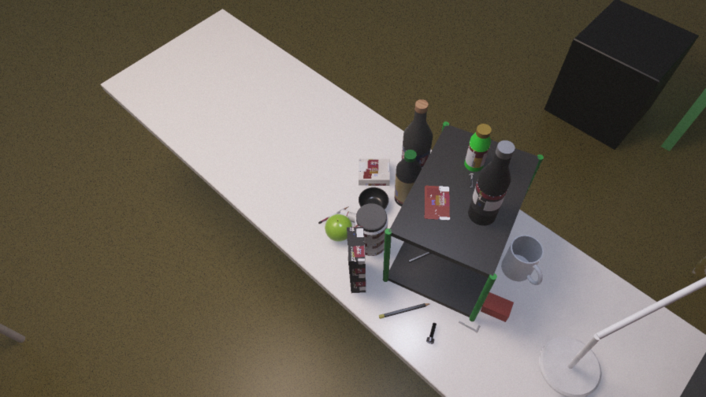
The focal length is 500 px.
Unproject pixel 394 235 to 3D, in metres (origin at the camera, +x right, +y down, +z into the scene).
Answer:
(0.088, 0.078, 1.073)

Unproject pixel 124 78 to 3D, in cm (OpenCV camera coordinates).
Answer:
(-77.4, -40.8, 171.1)

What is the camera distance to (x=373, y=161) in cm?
145.2

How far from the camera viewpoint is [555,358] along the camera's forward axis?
3.777 feet

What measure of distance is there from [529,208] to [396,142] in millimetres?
1076

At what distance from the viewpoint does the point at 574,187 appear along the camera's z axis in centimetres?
237.9

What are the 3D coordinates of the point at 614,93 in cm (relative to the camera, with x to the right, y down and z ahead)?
(118.5, -47.6, 228.1)

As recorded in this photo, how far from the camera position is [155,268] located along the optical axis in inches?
87.50

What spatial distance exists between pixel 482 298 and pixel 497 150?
360mm

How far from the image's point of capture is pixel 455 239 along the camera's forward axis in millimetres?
1057

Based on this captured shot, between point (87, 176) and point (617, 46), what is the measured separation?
255.8cm

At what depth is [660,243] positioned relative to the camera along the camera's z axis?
7.254 feet

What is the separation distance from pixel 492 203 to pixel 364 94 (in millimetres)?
1855

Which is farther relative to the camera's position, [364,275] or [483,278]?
[483,278]

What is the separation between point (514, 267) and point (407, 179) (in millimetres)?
338

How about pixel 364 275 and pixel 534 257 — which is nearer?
pixel 364 275

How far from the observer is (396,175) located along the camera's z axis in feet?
4.292

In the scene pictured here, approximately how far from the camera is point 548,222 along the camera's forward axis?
2283mm

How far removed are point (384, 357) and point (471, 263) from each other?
3.552 feet

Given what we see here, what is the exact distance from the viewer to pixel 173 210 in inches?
93.73

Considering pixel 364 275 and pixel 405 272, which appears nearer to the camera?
pixel 364 275
